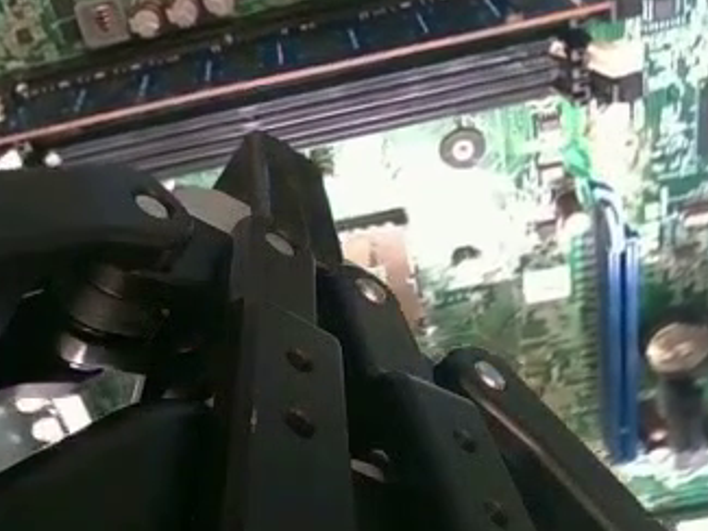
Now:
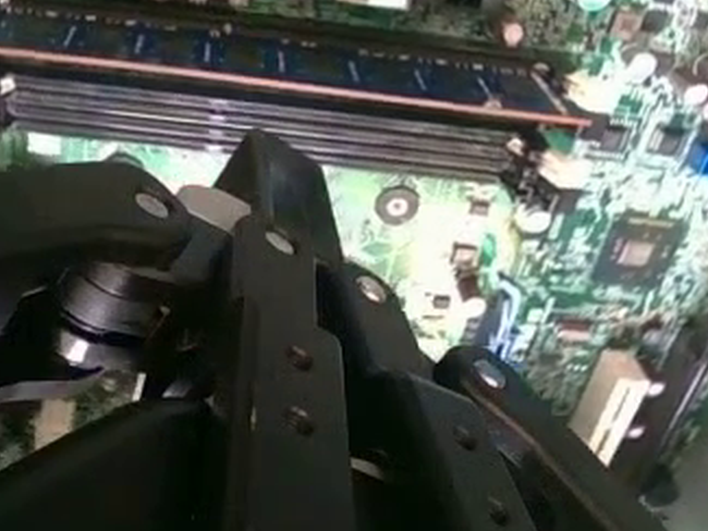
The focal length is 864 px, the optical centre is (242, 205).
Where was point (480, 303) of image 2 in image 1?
[583, 218]
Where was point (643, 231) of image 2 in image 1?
out of view
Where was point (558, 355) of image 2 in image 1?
[695, 243]
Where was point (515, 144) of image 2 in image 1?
[557, 48]
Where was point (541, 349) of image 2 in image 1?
[673, 242]
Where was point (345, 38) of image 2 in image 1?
[343, 7]
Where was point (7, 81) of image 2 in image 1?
[52, 157]
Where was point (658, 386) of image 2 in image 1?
out of view
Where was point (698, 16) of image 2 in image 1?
out of view
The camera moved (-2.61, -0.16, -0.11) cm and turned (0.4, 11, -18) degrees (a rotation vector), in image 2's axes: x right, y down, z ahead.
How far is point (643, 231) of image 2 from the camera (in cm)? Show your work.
Match in image 1: out of view, so can't triangulate
Estimated depth ≈ 24.1 cm
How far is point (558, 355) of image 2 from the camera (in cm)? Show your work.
Match in image 1: (695, 243)
Lens distortion: small
With the camera's turn undone = (695, 243) rotated by (-0.4, -11, 18) degrees = (472, 349)
Disparity in x = 472 - 558 = -86 px
Pixels from centre = 472 - 242 = 230 px
Depth = (focal length · move right - pixels from centre · move ahead) / disparity = (864 · (-2.61) - 230 · (-0.11)) / (-86) = (-2255.04 - (-25.3)) / (-86) = -2229.74 / (-86) = 25.9 cm
